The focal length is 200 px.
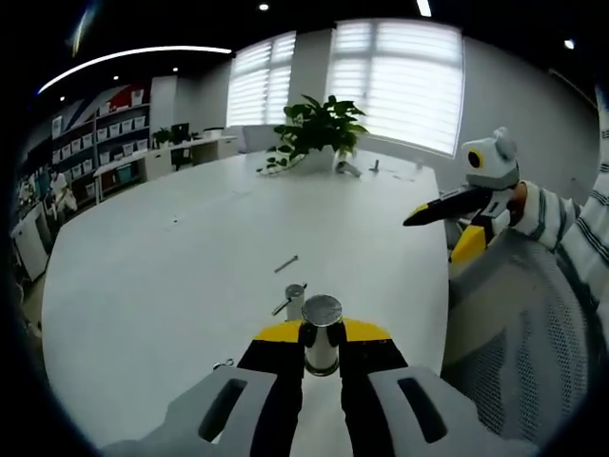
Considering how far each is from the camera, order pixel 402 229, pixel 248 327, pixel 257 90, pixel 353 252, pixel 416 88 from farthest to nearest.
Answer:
pixel 257 90
pixel 416 88
pixel 402 229
pixel 353 252
pixel 248 327

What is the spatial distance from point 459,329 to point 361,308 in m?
0.18

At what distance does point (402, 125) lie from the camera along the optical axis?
1.98 metres

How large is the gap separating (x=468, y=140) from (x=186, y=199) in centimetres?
252.0

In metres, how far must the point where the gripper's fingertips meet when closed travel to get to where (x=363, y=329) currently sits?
0.03

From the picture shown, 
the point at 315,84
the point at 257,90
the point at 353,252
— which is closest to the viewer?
the point at 353,252

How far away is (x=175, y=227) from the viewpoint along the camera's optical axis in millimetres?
386

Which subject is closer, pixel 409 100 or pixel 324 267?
pixel 324 267

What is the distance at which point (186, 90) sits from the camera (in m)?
3.49

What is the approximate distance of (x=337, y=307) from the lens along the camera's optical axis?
94 millimetres

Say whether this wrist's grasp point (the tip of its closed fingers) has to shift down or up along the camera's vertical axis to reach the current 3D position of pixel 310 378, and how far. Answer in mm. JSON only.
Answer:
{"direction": "down", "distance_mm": 91}

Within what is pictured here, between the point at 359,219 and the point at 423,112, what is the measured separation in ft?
7.08

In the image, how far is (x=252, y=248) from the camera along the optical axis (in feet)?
1.16

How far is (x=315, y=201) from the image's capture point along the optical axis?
0.57 m

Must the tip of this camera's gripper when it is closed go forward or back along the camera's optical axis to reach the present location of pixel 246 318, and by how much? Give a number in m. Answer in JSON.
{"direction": "forward", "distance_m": 0.110}

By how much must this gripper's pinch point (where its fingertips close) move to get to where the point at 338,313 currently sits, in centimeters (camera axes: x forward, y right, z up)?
(-2.4, 0.6, 2.0)

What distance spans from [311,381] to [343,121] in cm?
86.7

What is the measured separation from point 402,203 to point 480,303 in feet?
1.49

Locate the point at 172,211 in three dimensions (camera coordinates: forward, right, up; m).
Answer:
(0.449, -0.399, 0.058)

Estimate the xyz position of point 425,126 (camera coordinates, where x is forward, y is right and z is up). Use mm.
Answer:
(1836, 1231, 1218)

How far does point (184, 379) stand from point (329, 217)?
43.3cm

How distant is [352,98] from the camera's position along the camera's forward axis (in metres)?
2.13

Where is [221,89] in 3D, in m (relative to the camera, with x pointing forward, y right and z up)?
(3.315, -2.177, 3.213)

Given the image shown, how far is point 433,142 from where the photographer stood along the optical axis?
187.0cm

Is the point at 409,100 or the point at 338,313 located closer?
the point at 338,313

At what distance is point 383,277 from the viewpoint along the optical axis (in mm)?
314

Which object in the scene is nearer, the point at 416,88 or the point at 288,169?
the point at 288,169
